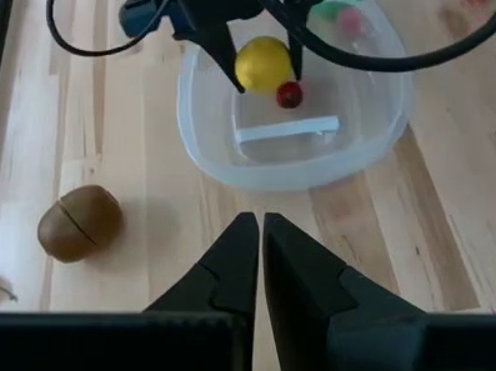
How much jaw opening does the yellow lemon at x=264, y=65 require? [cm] around 4.7 cm
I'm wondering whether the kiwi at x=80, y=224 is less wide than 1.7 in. no
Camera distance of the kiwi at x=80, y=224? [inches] around 11.8 in
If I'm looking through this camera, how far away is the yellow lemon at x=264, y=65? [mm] around 319 mm
